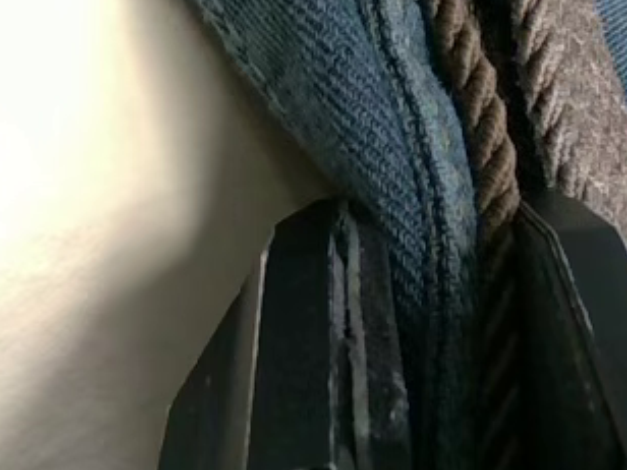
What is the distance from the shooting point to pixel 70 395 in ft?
0.292

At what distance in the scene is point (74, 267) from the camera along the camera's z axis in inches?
3.63

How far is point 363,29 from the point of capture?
0.083m

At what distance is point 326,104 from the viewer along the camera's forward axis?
8.2 cm

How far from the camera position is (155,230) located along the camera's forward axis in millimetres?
97

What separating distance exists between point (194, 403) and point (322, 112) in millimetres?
32

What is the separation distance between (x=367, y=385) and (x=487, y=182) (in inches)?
1.08

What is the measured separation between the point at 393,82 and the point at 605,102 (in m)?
0.031

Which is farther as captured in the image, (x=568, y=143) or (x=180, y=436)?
(x=568, y=143)

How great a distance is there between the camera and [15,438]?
0.282 feet

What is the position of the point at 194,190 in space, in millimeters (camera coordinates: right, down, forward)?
(-15, -6, 100)

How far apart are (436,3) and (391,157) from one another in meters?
0.019

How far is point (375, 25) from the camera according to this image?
0.083 m

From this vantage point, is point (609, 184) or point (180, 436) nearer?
point (180, 436)

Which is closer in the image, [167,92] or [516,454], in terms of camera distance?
[516,454]

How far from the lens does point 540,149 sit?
86 millimetres

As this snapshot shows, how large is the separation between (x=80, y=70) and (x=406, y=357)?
2.04 inches

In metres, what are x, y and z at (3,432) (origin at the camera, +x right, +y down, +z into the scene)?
(-0.032, 0.020, 0.086)

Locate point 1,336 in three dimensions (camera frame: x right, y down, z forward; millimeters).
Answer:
(-33, 11, 88)

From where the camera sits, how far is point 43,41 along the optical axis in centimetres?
9.6
